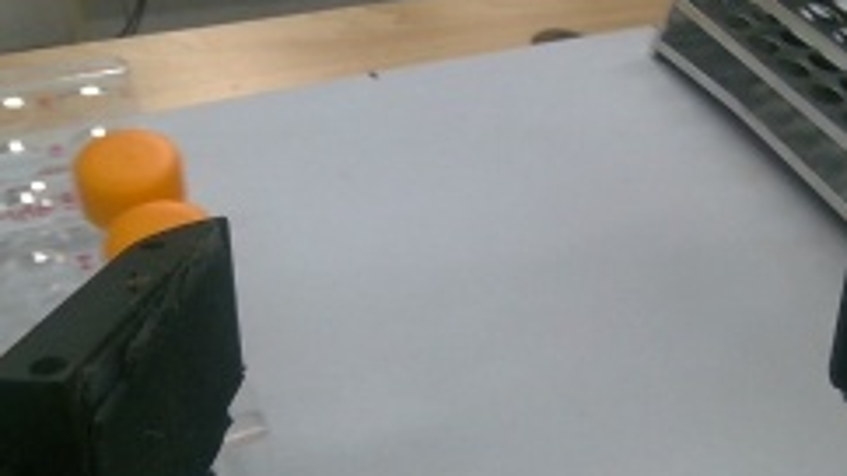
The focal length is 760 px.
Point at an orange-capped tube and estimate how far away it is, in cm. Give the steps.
Location: (127, 166)
Edges: (79, 190), (177, 152)
Apparent size = sqrt((177 - 79)^2 + (190 - 152)^2) = 105 px
Actual size: about 2.0 cm
Distance from the camera = focal length * actual size / apparent size = 760 * 2.0 / 105 = 14.5 cm
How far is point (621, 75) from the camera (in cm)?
44.0
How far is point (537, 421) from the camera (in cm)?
26.7
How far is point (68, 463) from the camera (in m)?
0.06
